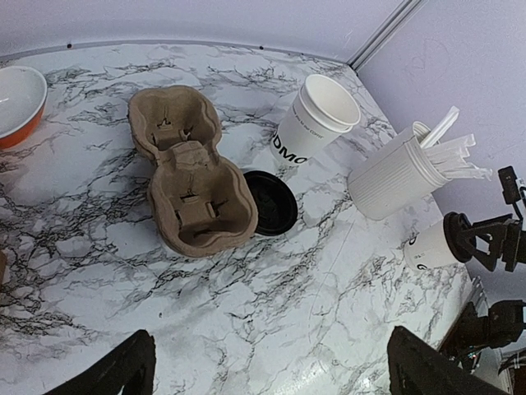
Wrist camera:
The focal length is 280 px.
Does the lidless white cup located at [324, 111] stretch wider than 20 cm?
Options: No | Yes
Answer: No
